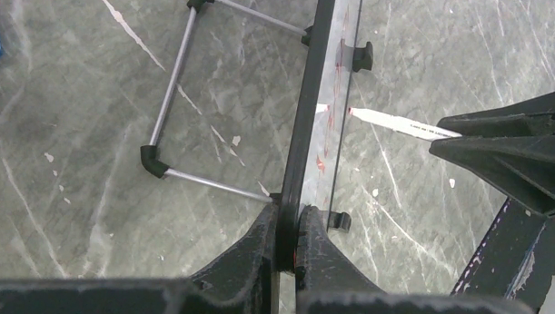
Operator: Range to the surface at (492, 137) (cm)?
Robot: 22.7 cm
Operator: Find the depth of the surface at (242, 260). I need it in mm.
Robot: 93 mm
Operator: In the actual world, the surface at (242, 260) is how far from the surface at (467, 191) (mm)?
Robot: 393 mm
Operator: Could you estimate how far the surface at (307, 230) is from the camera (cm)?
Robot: 11.3 cm
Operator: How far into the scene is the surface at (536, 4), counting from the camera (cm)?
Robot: 56.0 cm
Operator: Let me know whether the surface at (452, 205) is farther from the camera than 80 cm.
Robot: no
